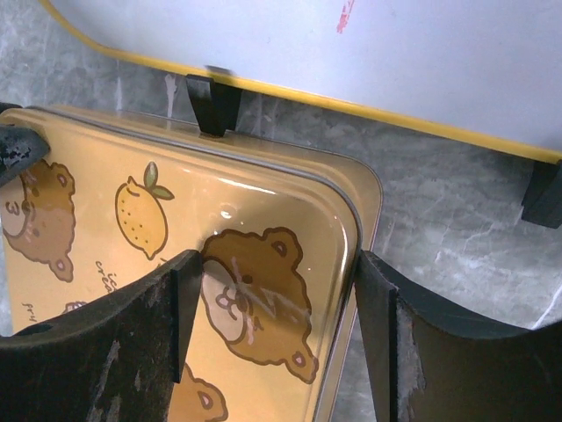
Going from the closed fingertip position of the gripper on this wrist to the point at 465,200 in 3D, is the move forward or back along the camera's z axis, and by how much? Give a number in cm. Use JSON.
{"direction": "forward", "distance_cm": 1.9}

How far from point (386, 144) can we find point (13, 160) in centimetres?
16.5

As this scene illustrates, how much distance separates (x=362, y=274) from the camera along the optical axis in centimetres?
12.5

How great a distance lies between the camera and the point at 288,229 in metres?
0.13

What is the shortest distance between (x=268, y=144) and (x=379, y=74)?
65mm

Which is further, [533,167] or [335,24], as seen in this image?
[533,167]

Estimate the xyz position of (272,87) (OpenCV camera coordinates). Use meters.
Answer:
(-0.004, -0.054, 0.167)

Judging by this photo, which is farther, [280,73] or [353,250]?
[280,73]

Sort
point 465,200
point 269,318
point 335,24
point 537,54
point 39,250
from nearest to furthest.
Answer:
1. point 537,54
2. point 335,24
3. point 269,318
4. point 465,200
5. point 39,250

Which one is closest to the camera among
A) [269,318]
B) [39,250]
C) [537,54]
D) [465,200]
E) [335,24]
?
[537,54]

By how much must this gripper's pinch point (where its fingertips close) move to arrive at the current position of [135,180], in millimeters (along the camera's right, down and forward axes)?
(-58, -30, 6)

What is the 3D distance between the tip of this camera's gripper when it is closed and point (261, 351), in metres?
0.04

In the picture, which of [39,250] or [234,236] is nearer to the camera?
[234,236]

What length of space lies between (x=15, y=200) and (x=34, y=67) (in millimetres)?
124

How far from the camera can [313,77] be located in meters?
0.15

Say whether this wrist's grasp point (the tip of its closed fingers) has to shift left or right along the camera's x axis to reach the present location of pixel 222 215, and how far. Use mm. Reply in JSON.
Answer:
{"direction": "left", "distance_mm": 21}

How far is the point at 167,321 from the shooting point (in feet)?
0.37

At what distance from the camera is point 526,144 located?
0.430ft

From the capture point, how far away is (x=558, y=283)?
0.522 feet

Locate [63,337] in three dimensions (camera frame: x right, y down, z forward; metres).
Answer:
(-0.039, 0.023, 0.069)

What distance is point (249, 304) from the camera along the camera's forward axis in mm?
147

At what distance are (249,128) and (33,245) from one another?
0.12 m

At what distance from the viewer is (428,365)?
0.224 feet

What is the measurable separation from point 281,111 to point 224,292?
0.10m

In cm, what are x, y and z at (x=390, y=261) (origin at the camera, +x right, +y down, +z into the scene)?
(5.4, 2.5, 18.8)

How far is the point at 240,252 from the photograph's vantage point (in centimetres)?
14.3

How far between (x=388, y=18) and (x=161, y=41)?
10.8 centimetres
